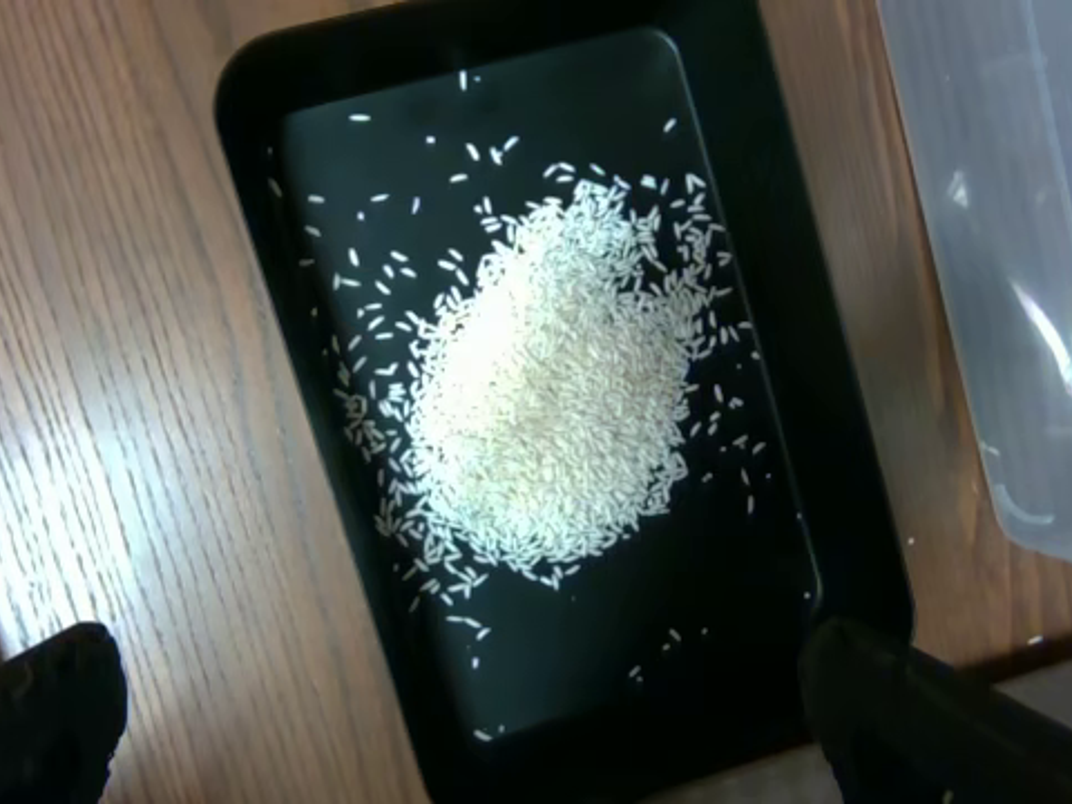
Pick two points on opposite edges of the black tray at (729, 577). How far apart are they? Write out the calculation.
True size ≈ 19.1 cm
Edge pixels: (322, 450), (836, 314)
Apparent size = √((836 - 322)² + (450 - 314)²) = 532 px
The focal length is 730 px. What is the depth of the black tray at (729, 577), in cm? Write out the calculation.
Depth = focal length · true size / apparent size = 730 · 19.1 / 532 = 26.2 cm
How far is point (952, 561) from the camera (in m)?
0.309
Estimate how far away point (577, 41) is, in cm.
27.5
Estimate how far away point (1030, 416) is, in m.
0.279
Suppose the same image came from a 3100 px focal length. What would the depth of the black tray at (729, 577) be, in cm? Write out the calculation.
Depth = focal length · true size / apparent size = 3100 · 19.1 / 532 = 111.3 cm
